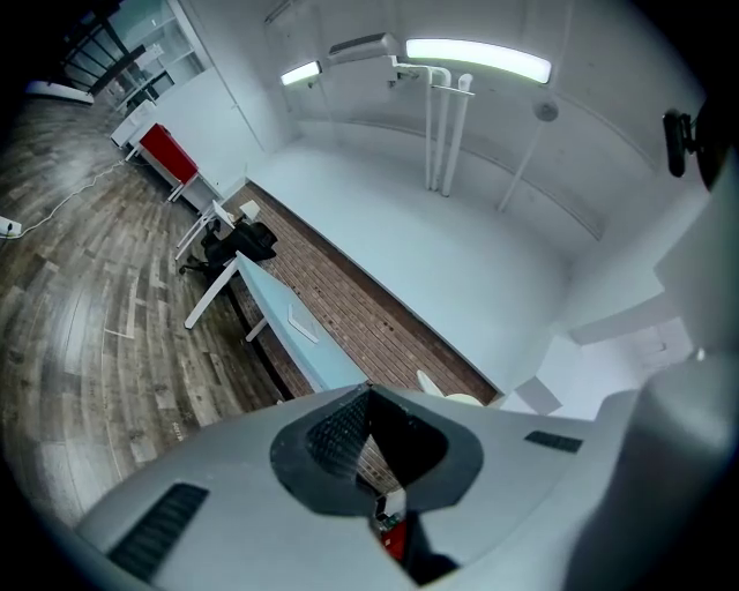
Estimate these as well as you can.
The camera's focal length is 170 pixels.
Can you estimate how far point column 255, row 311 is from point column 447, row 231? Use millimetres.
2374 millimetres

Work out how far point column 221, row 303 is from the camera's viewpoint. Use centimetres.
It's about 175.9 centimetres away.

